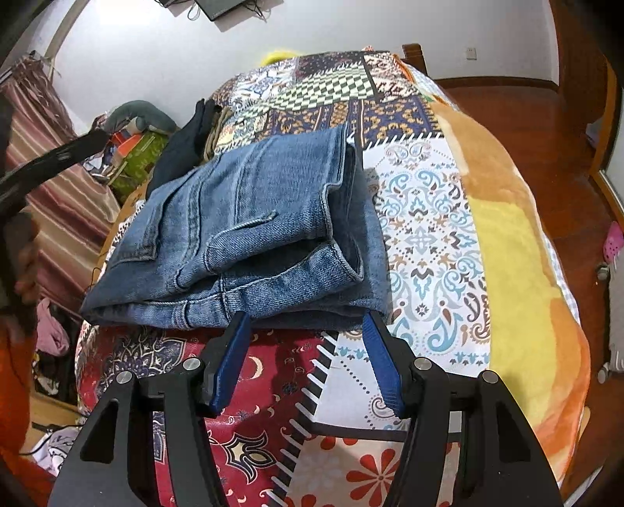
Between point (136,382) and point (200,126), the one that lies farther from the camera is point (200,126).
Point (279,403) has a depth from the camera of 122 millimetres.
Between point (399,69) and point (266,390), the lens is nearest to point (266,390).
Comparing how far point (151,123) and point (224,393) are from the camera, the farther is point (151,123).
Measured in 3D, the distance from point (266,390) to point (399,69) is 567 millimetres.
